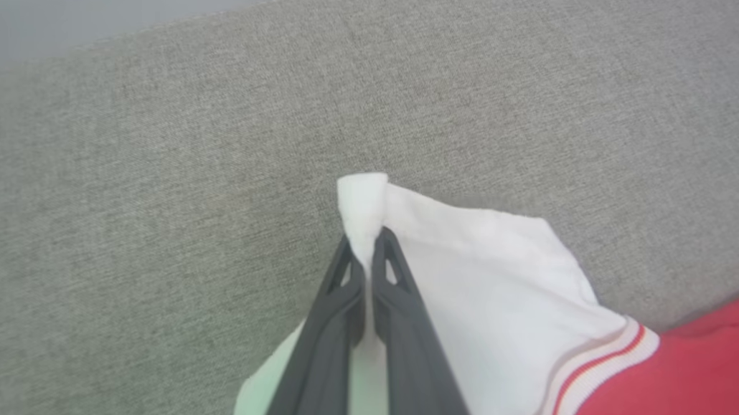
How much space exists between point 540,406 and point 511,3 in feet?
0.665

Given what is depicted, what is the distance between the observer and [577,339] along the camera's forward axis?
0.469 ft

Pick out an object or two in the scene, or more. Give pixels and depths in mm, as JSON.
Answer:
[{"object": "white sleeve", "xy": [502, 282], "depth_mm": 145}]

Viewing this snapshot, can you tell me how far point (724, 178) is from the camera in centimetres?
17.4

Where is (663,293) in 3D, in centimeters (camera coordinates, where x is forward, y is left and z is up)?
(15.6, -13.8, -4.0)

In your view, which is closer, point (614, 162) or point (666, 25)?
point (614, 162)

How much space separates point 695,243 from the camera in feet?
0.536

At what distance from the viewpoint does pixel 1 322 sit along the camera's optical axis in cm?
13.3

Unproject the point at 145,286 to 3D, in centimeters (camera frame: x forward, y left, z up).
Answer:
(14.0, 8.8, -3.1)

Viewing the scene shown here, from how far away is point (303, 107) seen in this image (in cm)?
16.6

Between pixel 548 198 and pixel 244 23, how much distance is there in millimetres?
172

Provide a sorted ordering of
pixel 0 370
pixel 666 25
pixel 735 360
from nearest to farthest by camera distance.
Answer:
pixel 0 370
pixel 735 360
pixel 666 25

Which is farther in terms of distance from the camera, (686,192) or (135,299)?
(686,192)

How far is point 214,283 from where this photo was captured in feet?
0.466

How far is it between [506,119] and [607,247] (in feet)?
0.252

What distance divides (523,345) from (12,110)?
24.3 centimetres

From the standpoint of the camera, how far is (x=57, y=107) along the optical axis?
0.522 ft

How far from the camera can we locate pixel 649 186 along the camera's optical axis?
0.551 ft
